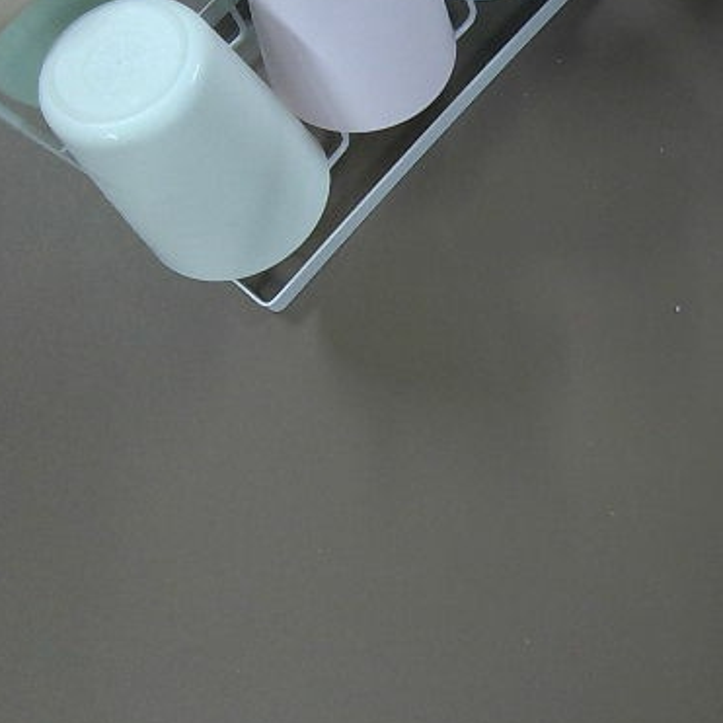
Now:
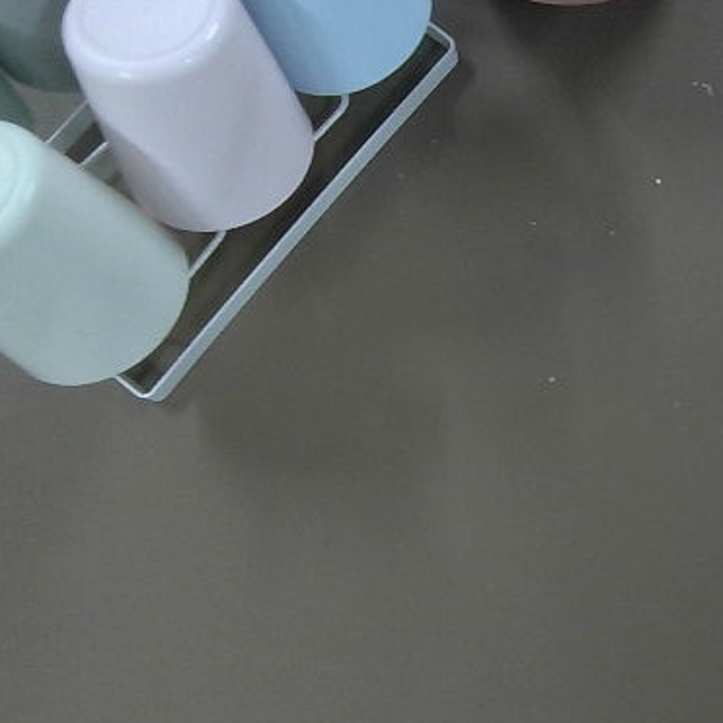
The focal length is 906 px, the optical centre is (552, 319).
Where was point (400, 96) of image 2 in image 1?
[528, 13]
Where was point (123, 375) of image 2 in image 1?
[245, 280]
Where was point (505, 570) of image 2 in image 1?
[620, 497]
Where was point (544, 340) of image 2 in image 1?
[667, 268]
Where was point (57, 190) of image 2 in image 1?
[220, 72]
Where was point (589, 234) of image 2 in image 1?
[718, 163]
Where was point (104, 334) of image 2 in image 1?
[249, 227]
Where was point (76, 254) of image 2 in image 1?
[233, 140]
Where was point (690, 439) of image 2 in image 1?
out of view
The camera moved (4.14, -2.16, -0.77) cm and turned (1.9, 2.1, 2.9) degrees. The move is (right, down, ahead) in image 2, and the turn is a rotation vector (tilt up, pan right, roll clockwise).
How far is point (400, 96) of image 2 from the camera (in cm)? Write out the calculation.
Same point in image 1: (528, 13)
Lens distortion: small
Without the rotation = (528, 13) rotated by (-1.9, -2.1, -2.9) degrees = (481, 48)
Disparity in x = 481 - 400 = 81 px
Pixels from centre = 481 - 552 = -71 px
Depth = (focal length * move right - pixels from centre * move ahead) / disparity = (906 * 4.14 - (-71) * (-0.77)) / 81 = (3750.84 - 54.67) / 81 = 3696.17 / 81 = 45.6 cm
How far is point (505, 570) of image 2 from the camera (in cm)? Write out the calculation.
Same point in image 1: (620, 497)
Lens distortion: small
Without the rotation = (620, 497) rotated by (-1.9, -2.1, -2.9) degrees = (597, 525)
Disparity in x = 597 - 505 = 92 px
Pixels from centre = 597 - 552 = 45 px
Depth = (focal length * move right - pixels from centre * move ahead) / disparity = (906 * 4.14 - 45 * (-0.77)) / 92 = (3750.84 - (-34.65)) / 92 = 3785.49 / 92 = 41.1 cm
